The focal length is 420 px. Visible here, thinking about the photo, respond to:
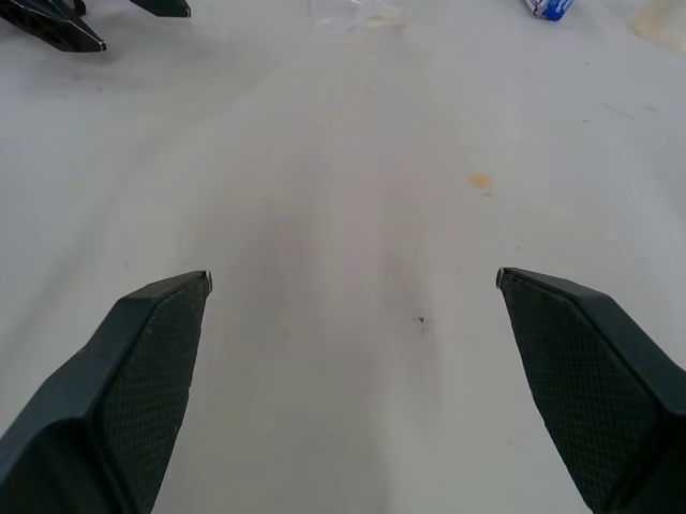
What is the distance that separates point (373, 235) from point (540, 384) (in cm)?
12.1

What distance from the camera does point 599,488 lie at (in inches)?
2.61

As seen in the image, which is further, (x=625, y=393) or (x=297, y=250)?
(x=297, y=250)

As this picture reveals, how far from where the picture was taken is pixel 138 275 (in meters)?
0.164

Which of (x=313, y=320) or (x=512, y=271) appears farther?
(x=313, y=320)

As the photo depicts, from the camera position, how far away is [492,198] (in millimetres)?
224

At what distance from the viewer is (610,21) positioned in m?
0.456

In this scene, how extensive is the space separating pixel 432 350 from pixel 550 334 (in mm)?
81

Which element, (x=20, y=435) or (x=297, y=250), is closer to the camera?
(x=20, y=435)

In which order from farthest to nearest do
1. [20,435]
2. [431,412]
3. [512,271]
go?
1. [431,412]
2. [512,271]
3. [20,435]

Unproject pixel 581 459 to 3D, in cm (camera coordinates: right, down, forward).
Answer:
(4.1, 3.4, 7.1)

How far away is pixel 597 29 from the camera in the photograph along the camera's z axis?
1.430 feet

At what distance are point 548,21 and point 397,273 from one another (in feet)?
1.322

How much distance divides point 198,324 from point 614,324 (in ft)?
0.264

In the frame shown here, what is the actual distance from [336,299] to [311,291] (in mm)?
10

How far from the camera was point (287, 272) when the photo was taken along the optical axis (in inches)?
6.90

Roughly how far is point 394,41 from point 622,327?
334mm

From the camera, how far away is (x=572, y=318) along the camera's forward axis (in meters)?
0.072

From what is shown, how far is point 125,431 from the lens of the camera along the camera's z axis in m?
0.061

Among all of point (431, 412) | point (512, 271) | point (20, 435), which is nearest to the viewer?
point (20, 435)

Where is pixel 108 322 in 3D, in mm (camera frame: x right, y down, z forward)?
(-38, 11, 69)

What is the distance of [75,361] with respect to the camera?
62 mm

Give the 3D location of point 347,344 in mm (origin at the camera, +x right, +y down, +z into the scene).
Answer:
(4, 32, 156)
